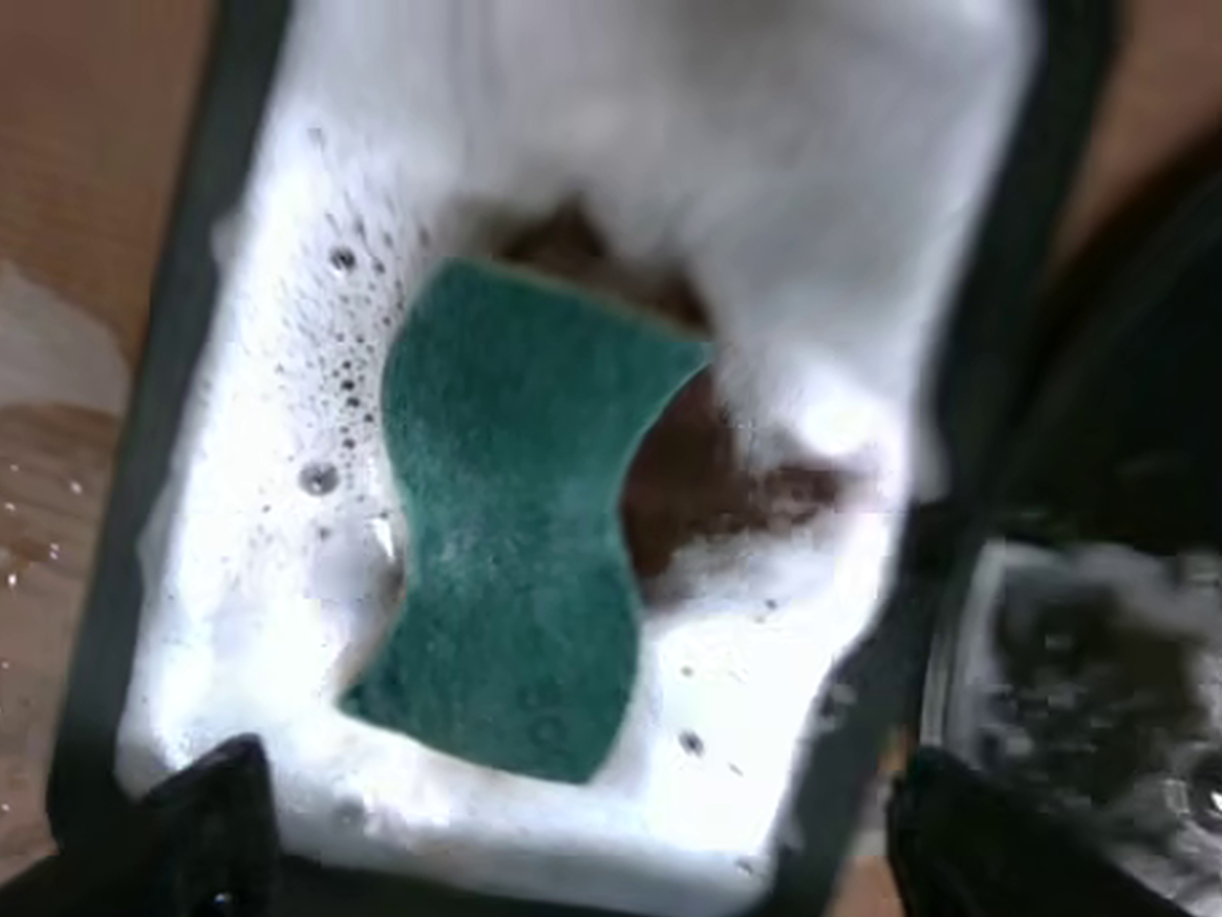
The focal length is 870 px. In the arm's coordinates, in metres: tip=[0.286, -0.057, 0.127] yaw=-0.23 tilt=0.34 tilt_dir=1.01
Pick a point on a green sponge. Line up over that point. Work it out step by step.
Green sponge: at (512, 522)
Going straight down, the gripper lands at: (527, 561)
Error right in the image: about -0.004 m
Error up in the image: about 0.009 m
Image right, in the arm's axes = (cos(yaw), sin(yaw)) = (cos(-0.23), sin(-0.23)) = (0.974, -0.228)
Image up, in the arm's axes = (-sin(yaw), cos(yaw)) = (0.228, 0.974)
Move = error right * image right + error up * image up = -0.004 * (0.974, -0.228) + 0.009 * (0.228, 0.974) = (-0.002, 0.010) m
Goal = tip + move = (0.286, -0.057) + (-0.002, 0.010) = (0.284, -0.047) m
Distance to move = sqrt((-0.002)^2 + 0.010^2) = 0.010 m
Lined up before moving (within 0.02 m)? 0.010 < 0.02, so yes
